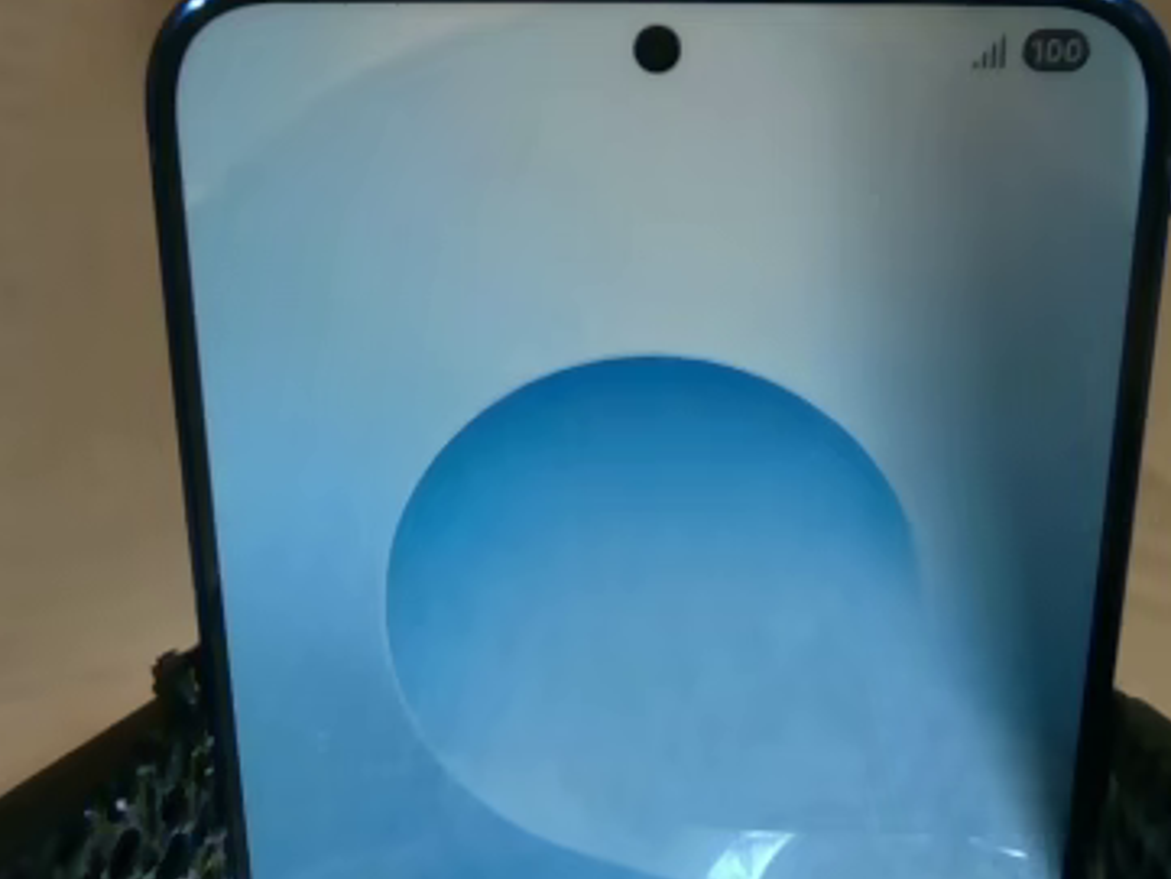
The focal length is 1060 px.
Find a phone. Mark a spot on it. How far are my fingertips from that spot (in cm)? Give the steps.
Where the fingertips would meet: pixel (652, 754), depth ≈ 9.5 cm
Phone: pixel (666, 254), depth ≈ 7.8 cm
Ahead = object depth − fingertip depth = 7.8 − 9.5 = -1.7 cm
Right of the fingertips ≈ 0.1 cm
Down from the fingertips ≈ -4.3 cm
Straight-line distance = √(ahead² + right² + down²) = √((-1.7)² + 0.1² + (-4.3)²) = 4.6 cm
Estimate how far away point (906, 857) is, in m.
0.089
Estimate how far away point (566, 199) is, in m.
0.077
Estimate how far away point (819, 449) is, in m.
0.081
